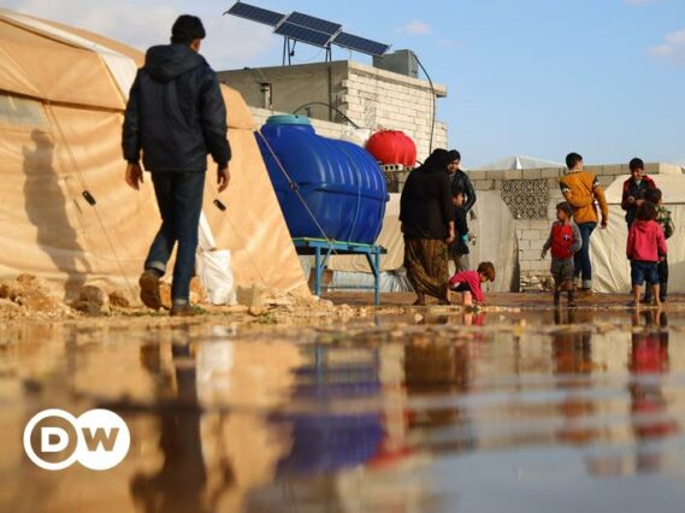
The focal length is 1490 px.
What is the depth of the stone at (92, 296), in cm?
1107.0
